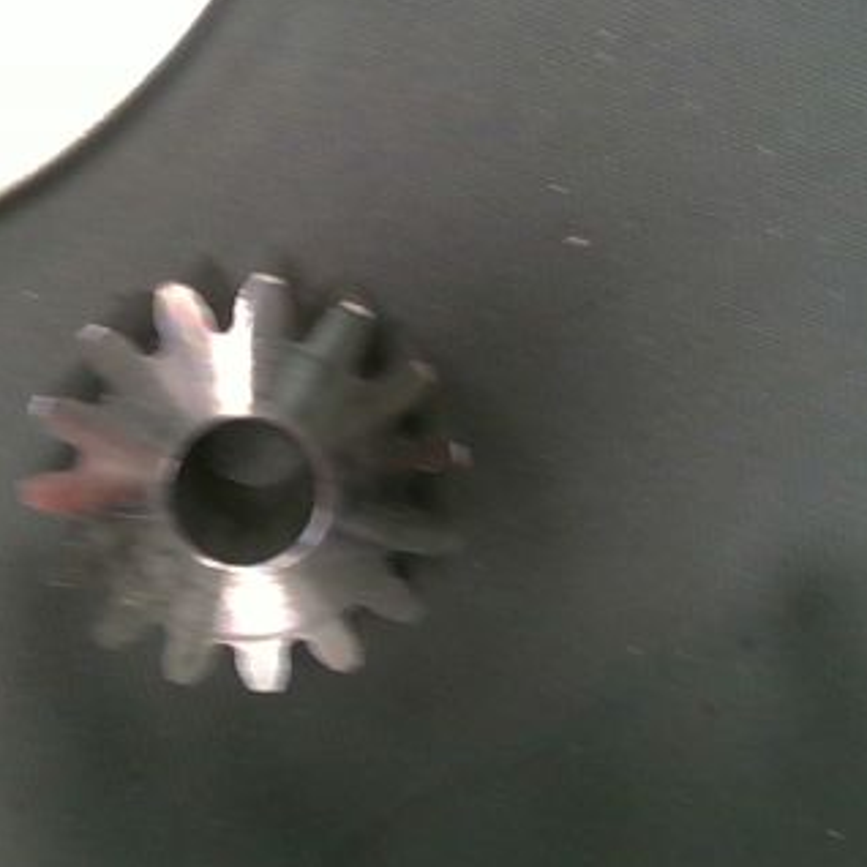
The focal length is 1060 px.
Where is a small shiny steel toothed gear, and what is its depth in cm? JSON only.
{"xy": [249, 478], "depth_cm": 12.6}
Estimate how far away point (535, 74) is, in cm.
11.7
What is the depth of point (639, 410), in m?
0.13
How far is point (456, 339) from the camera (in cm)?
12.3
